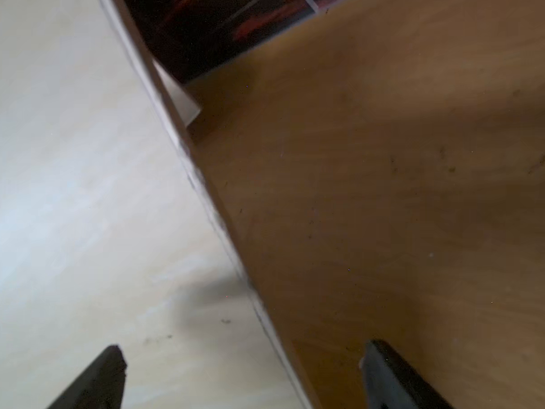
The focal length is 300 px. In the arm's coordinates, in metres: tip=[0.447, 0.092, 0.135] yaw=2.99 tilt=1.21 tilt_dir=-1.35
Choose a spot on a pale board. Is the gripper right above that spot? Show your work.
Pale board: at (15, 236)
Where the gripper would land: (398, 383)
Gap right in the image: about -0.071 m
Gap up in the image: about 0.042 m
Image right, in the arm's axes = (cos(yaw), sin(yaw)) = (cos(2.99), sin(2.99)) = (-0.989, 0.151)
Image up, in the arm's axes = (-sin(yaw), cos(yaw)) = (-0.151, -0.989)
Move = gap right * image right + gap up * image up = -0.071 * (-0.989, 0.151) + 0.042 * (-0.151, -0.989) = (0.064, -0.052) m
New position = tip + move = (0.447, 0.092) + (0.064, -0.052) = (0.511, 0.040) m
Distance to move = sqrt(0.064^2 + (-0.052)^2) = 0.082 m
Lined up (within 0.02 m)? 0.082 >= 0.02, so no
